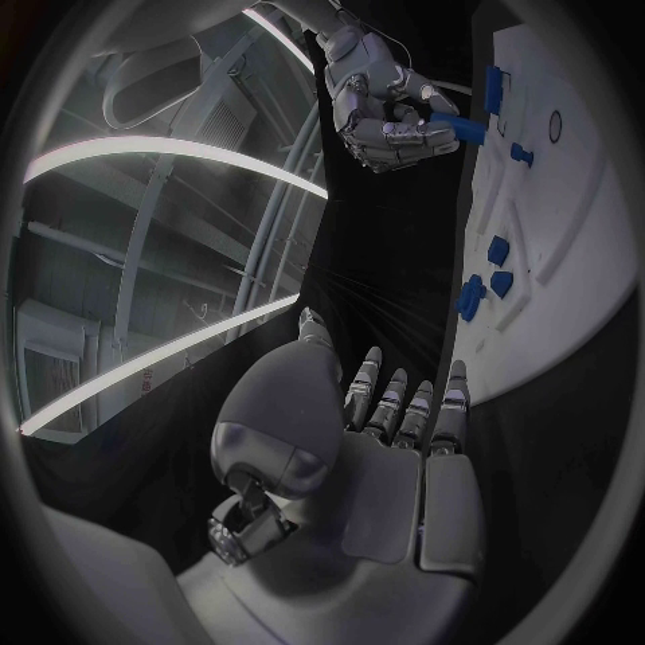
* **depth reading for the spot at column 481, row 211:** 6.2 inches.
